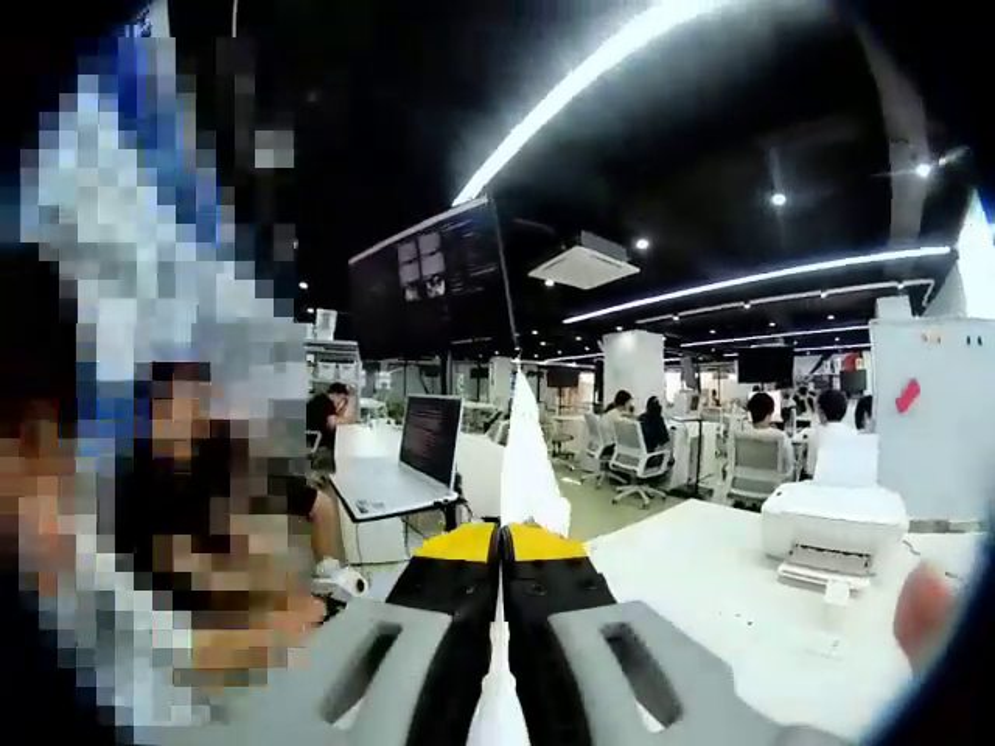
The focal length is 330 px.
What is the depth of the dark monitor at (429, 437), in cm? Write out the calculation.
Real size ≈ 21.6 cm
Opposite edges: (425, 474), (435, 397)
Size in the image = √((435 − 425)² + (474 − 397)²) = 78 px
Depth = focal length × real size ÷ size in the image = 330 × 21.6 ÷ 78 = 91.4 cm
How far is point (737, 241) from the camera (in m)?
2.714
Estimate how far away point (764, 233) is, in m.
2.418
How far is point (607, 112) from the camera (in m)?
1.547
